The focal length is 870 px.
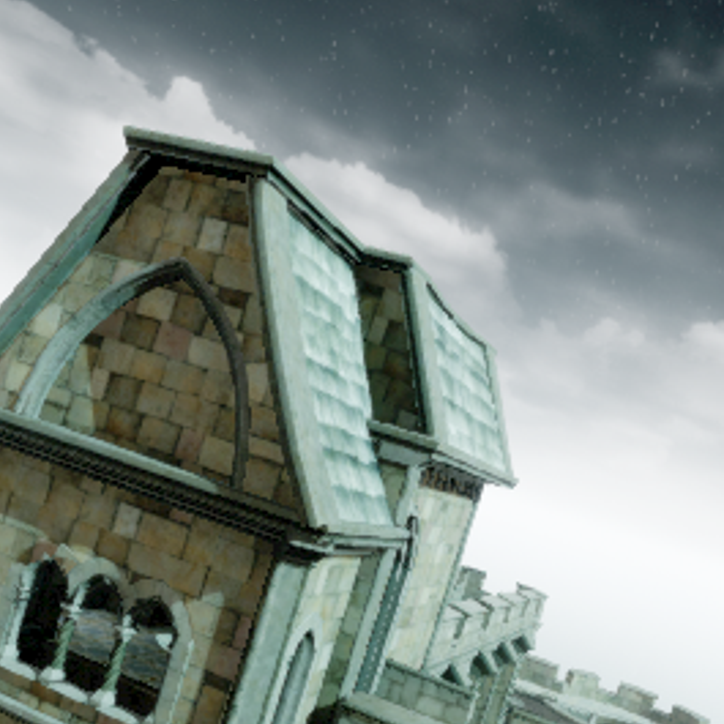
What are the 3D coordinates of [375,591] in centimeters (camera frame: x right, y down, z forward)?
(25, 390, 1419)

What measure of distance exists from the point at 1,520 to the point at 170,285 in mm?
4536

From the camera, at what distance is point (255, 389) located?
482 inches

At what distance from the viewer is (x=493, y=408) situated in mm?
19974

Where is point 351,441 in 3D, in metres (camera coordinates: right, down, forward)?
(-0.14, 1.33, 13.65)

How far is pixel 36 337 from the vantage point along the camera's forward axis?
13.8 meters

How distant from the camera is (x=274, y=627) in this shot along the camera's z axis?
11704 millimetres

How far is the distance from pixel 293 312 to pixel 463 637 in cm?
1373

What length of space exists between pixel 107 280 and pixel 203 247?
1621mm

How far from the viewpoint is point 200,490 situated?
1212cm

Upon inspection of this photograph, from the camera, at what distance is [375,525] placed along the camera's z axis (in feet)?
42.8

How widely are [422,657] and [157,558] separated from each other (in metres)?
9.04

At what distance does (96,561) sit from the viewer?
42.4 ft

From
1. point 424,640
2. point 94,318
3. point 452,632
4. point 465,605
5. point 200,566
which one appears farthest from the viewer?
point 465,605

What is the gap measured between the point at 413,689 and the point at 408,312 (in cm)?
740

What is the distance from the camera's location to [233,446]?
41.1ft

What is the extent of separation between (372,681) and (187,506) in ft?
20.9

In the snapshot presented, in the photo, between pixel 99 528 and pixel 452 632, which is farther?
pixel 452 632

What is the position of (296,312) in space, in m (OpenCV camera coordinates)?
(-0.88, -0.57, 12.55)

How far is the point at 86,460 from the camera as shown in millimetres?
12994

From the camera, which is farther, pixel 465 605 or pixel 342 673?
pixel 465 605

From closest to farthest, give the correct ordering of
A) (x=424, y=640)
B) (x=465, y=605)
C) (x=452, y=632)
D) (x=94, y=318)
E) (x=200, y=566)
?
(x=200, y=566) → (x=94, y=318) → (x=424, y=640) → (x=452, y=632) → (x=465, y=605)

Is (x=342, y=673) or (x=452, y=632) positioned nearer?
(x=342, y=673)
